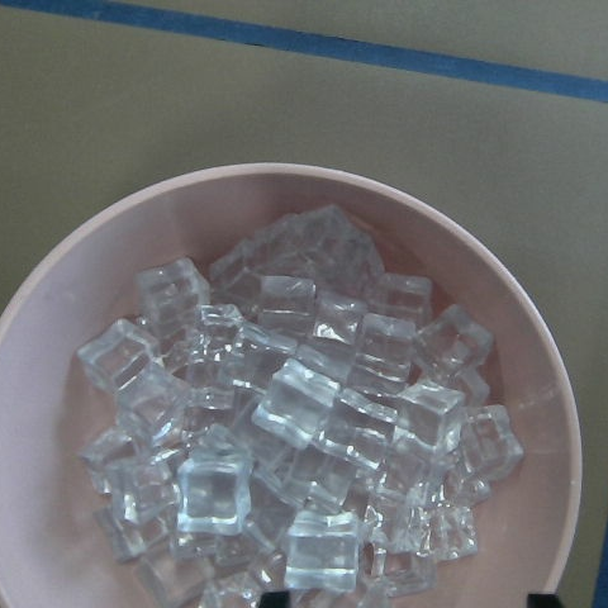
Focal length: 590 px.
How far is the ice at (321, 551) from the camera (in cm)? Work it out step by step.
Real size ≈ 2.7 cm
Opposite edges: (286, 550), (357, 552)
Size in the image = √((357 − 286)² + (552 − 550)²) = 71 px
Depth = focal length × real size / size in the image = 590 × 2.7 / 71 = 22.4 cm
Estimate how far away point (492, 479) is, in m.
0.234
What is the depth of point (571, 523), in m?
0.193
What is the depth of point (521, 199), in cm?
28.6
